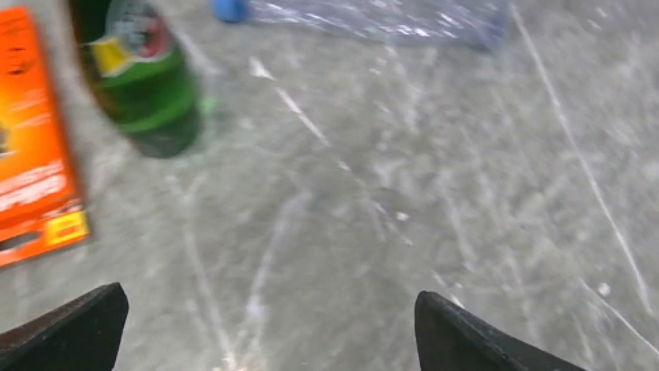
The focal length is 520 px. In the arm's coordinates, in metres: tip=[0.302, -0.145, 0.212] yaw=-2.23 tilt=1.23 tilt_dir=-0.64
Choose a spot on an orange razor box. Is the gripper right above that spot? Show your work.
Orange razor box: pixel (1, 198)
Going straight down, the gripper lands at: (294, 369)
Gap right in the picture ≈ -0.206 m
Gap up in the picture ≈ 0.111 m
Picture right, in the arm's axes = (cos(yaw), sin(yaw)) = (cos(-2.23), sin(-2.23)) = (-0.612, -0.790)
Picture up, in the arm's axes = (-sin(yaw), cos(yaw)) = (0.790, -0.612)
Move = gap right × picture right + gap up × picture up = -0.206 × (-0.612, -0.790) + 0.111 × (0.790, -0.612) = (0.214, 0.095) m
New position = tip + move = (0.302, -0.145) + (0.214, 0.095) = (0.516, -0.050) m
Length of the move = √(0.214² + 0.095²) = 0.234 m
Lined up (within 0.02 m)? 0.234 ≥ 0.02, so no
